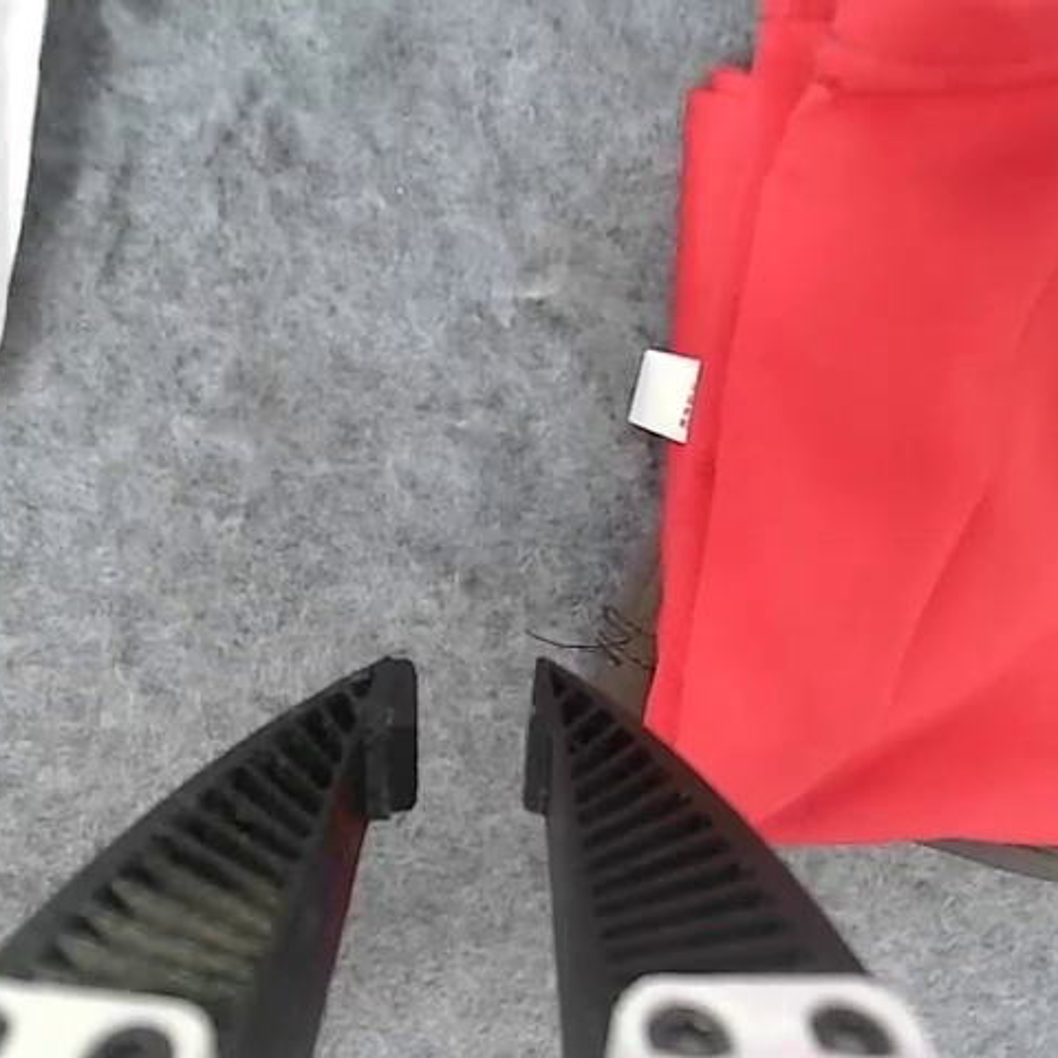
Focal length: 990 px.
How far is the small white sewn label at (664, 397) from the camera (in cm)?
17.5
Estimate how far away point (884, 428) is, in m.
0.16
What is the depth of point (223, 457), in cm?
20.6
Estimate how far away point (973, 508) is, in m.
0.17
